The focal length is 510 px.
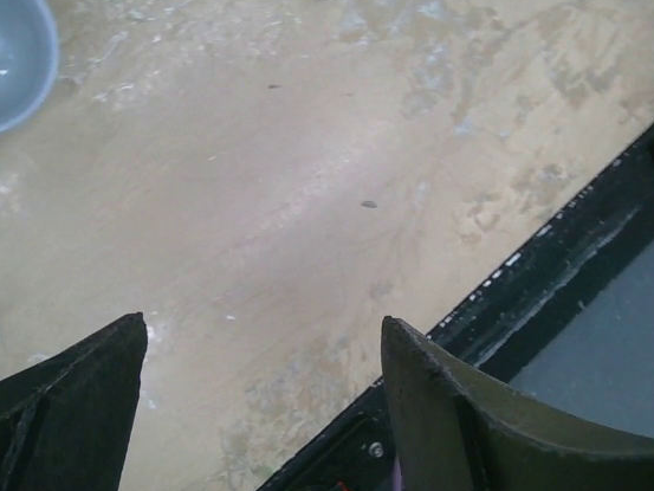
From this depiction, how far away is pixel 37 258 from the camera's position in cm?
32.7

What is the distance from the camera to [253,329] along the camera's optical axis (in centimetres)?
40.7

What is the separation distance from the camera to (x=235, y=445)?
422mm

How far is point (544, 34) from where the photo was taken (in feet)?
1.561

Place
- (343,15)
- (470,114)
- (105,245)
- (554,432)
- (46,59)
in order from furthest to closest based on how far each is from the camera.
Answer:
(470,114) → (343,15) → (105,245) → (46,59) → (554,432)

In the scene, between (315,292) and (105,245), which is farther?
(315,292)

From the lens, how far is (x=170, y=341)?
0.379 metres

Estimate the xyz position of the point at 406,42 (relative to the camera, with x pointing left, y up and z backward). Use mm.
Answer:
(-63, 165, -416)

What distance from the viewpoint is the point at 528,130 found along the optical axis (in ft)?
1.606

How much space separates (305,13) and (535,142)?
256 mm

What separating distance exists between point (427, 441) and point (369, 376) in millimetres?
372

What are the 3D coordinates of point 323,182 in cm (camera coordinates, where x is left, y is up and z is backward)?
(0.4, 5.0, -40.8)

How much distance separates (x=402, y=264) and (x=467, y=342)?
114 mm

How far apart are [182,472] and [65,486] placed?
0.351 m

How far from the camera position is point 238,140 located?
0.371 m

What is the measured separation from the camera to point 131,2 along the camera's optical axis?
0.322 m

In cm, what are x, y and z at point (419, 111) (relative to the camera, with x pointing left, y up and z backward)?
(-7.7, 11.3, -43.4)

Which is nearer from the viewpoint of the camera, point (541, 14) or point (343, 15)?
point (343, 15)

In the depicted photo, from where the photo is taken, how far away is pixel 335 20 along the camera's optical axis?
386mm

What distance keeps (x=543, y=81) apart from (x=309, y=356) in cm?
33.3

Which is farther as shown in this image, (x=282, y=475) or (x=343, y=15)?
(x=282, y=475)

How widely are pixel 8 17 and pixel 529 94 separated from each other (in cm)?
42.1

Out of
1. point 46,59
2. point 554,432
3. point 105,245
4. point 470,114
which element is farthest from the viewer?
point 470,114
